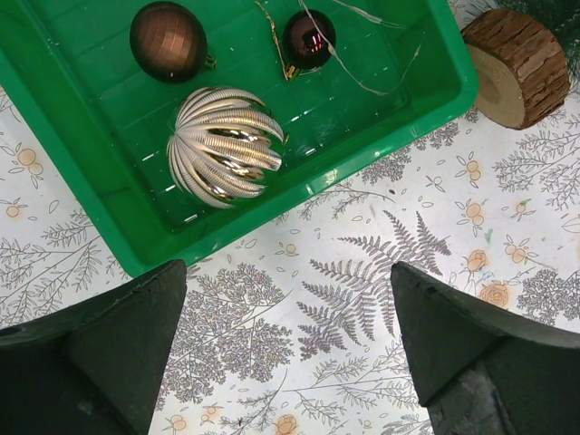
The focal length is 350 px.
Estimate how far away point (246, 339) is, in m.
0.29
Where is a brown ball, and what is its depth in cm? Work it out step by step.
Position in the image: (168, 35)
Edge pixels: (130, 42), (206, 42)
Size in pixels = 206 - 130 = 76 px
Physical size ≈ 4.6 cm
Depth = focal length · physical size / size in pixels = 350 · 4.6 / 76 = 21.2 cm
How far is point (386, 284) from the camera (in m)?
0.30
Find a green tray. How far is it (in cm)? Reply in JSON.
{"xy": [100, 115], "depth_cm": 25.2}
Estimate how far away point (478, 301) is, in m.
0.10
